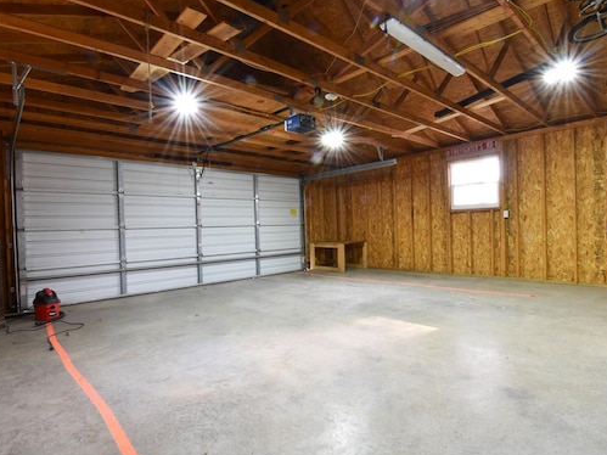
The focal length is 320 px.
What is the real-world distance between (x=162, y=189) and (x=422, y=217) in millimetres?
6482

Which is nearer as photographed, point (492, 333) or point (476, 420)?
point (476, 420)

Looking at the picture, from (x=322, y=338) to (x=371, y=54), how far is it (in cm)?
347

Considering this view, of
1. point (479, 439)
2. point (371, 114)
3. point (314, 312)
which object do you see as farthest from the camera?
point (371, 114)

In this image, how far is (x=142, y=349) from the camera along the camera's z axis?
361cm

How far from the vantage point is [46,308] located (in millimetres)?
5012

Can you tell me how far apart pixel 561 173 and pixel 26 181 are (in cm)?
1013

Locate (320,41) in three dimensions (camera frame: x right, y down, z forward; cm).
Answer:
(19, -183, 317)

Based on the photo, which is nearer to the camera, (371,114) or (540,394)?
(540,394)

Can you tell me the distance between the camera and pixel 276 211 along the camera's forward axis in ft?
31.7

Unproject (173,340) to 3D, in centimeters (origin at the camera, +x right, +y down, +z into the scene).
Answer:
(-151, 134, 389)

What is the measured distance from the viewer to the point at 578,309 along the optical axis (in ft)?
13.5

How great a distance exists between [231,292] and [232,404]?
4.66 m

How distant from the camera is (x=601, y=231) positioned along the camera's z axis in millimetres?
5474

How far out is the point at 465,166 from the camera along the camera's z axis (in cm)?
750

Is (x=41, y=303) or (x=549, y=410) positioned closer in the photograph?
(x=549, y=410)

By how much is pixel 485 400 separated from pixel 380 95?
4.74 metres

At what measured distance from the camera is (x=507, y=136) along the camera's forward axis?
6605mm

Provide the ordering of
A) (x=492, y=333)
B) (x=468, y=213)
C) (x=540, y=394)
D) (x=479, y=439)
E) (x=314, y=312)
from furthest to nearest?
(x=468, y=213)
(x=314, y=312)
(x=492, y=333)
(x=540, y=394)
(x=479, y=439)

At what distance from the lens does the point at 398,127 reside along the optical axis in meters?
6.28

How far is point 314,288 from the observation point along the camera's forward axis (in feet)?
22.2

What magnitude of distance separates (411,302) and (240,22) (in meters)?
4.43

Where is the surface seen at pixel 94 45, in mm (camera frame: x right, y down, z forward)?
(-1952, -1716, 3255)
